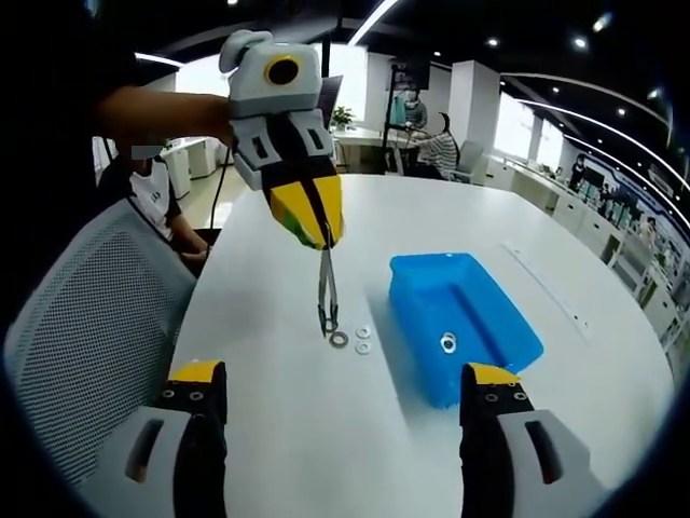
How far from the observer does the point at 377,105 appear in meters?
3.426

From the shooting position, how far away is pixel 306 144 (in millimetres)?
157

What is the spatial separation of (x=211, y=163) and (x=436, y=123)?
4.242m

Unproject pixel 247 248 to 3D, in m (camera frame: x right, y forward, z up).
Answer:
(-0.161, 0.345, 0.024)

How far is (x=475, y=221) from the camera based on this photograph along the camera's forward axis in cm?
50.1

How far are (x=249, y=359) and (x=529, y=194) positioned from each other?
341.6 cm

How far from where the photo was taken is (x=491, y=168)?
279.1 cm

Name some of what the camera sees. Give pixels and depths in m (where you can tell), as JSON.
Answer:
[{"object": "slim metal tweezers", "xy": [326, 292]}, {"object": "loose washers", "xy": [340, 340], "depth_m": 0.223}]

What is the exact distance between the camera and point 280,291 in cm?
27.3

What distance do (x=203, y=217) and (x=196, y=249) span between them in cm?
163.5

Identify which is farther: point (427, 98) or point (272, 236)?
point (427, 98)

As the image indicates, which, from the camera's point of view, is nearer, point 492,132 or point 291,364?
point 291,364

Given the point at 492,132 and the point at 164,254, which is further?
the point at 492,132

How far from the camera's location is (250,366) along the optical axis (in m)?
0.188

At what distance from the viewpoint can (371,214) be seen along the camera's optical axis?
47.2cm

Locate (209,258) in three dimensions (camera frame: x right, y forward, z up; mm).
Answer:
(-218, 316, 8)

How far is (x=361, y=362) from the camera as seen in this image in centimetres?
20.4

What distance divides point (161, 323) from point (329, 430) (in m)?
0.227
